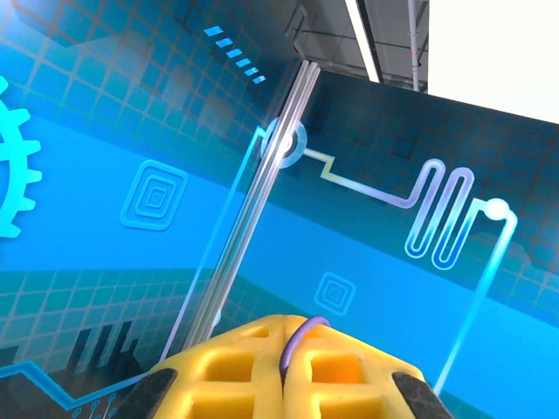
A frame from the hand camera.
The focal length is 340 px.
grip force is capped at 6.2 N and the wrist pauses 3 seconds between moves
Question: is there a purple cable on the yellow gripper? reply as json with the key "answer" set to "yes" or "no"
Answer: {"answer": "yes"}

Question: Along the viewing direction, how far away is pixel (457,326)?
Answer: about 624 mm

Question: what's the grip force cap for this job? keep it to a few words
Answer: 6.2 N

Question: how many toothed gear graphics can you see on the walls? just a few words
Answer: just one

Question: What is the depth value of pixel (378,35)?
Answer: about 3299 mm

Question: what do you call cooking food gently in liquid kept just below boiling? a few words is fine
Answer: simmering

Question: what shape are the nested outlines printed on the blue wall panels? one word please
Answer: square

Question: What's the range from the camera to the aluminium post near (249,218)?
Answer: about 795 mm

